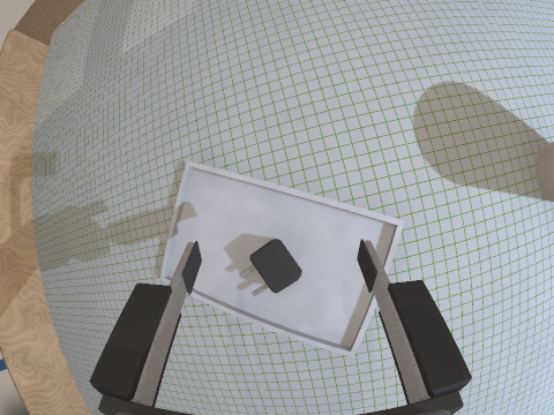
1. Find the distance between point [261, 351] and the camera. (Unit: centimetres) Just the number.
22.5
2. Estimate the real-world distance between point [261, 351] and the tray at [307, 235]. (Unit: centimetres) Just the number.
12.1
3. depth from camera for point [179, 134]
(Unit: centimetres) Just the number.
25.2
4. What depth would a depth sensor at the camera report for the tray at [307, 235], in centimetres? Just the number.
21.4
5. how far away is the charger at [274, 266] from the camera in this shot
(Unit: centimetres) Just the number.
19.8
6. From the camera, how far is point [328, 235], in centimetres? Just the number.
21.0
